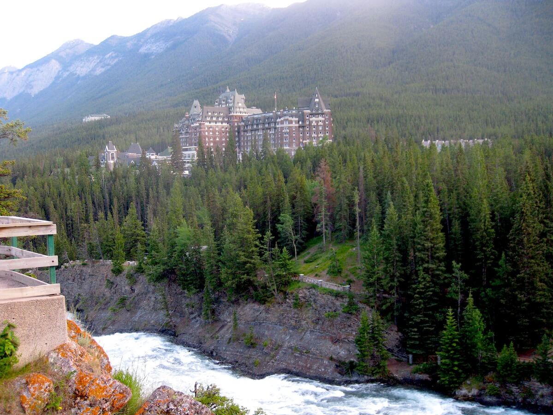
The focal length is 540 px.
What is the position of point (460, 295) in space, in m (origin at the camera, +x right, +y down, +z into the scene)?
(16.00, 7.66, 47.11)

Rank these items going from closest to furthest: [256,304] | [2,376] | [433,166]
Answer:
[2,376] → [256,304] → [433,166]

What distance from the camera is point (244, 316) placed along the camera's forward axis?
2351 inches

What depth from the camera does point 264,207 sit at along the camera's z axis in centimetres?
7725

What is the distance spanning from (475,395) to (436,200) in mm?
18414

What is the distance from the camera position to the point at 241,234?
206 ft

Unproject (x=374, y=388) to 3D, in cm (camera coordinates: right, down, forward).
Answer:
(796, 1472, 4411)

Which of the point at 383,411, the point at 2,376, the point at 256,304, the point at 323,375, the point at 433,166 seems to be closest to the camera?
the point at 2,376

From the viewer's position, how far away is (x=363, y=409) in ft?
129

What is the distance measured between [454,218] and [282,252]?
19.3 m

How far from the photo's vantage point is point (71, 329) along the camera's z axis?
39.0 ft

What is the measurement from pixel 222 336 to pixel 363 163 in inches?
1313

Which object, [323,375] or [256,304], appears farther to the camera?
[256,304]

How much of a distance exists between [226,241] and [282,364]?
20.2m

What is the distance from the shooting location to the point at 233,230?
236ft

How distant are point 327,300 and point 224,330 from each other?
12.9 metres

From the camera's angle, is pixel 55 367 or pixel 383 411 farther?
pixel 383 411

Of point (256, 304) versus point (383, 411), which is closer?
point (383, 411)

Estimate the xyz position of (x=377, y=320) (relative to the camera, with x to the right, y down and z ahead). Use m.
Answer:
(8.89, 9.99, 47.93)

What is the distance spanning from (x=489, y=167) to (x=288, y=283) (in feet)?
111

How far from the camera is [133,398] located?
1102 cm

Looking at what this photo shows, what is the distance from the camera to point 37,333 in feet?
34.3

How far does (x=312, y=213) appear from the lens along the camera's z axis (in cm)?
7675
